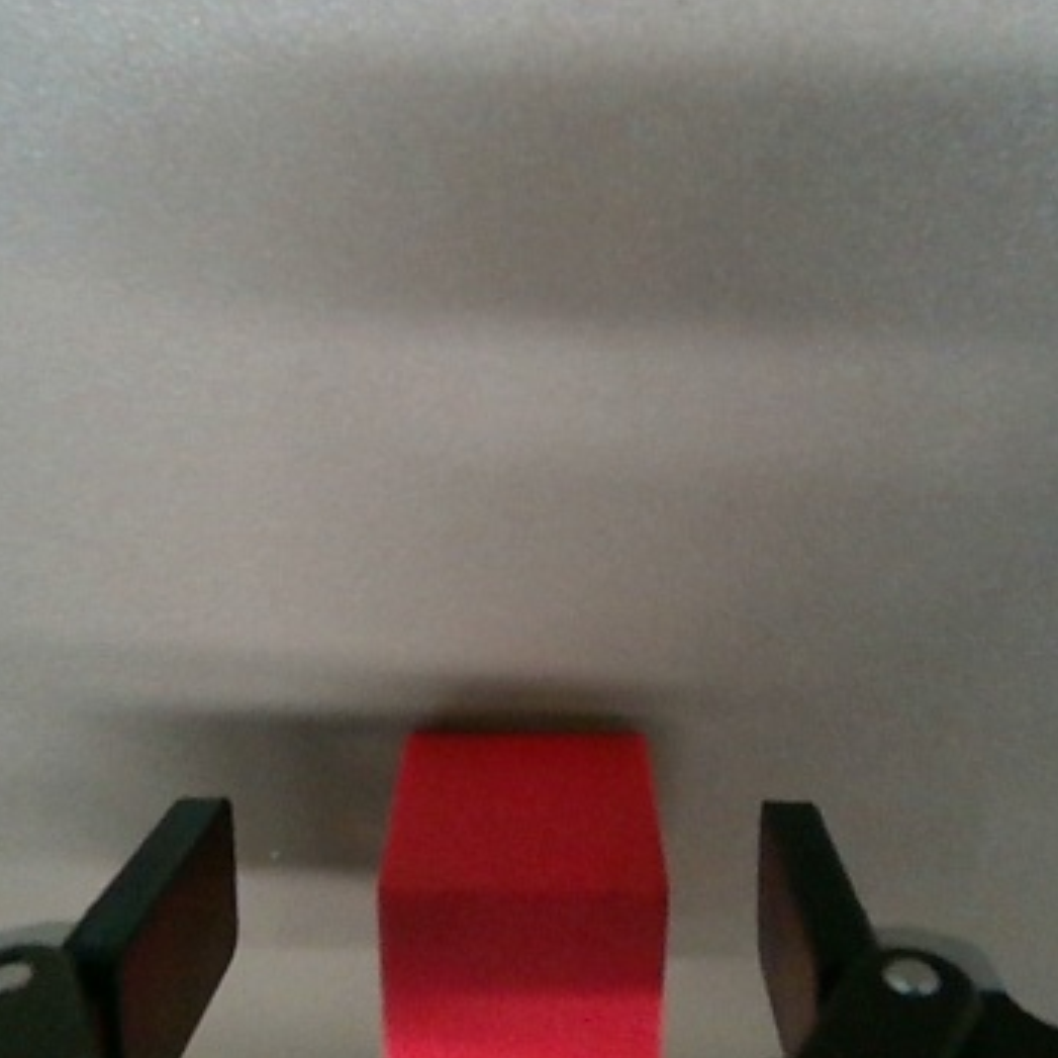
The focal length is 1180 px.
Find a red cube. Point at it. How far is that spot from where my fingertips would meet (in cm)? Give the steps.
Where the fingertips would meet: pixel (495, 900), depth ≈ 16.4 cm
Red cube: pixel (522, 929), depth ≈ 13.4 cm
Forward = object depth − fingertip depth = 13.4 − 16.4 = -3.0 cm
Right of the fingertips ≈ 0.5 cm
Down from the fingertips ≈ -0.8 cm
Distance = √(forward² + right² + down²) = √((-3.0)² + 0.5² + (-0.8)²) = 3.1 cm
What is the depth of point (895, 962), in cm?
11.2
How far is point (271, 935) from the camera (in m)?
0.173
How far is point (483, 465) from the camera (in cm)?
14.8
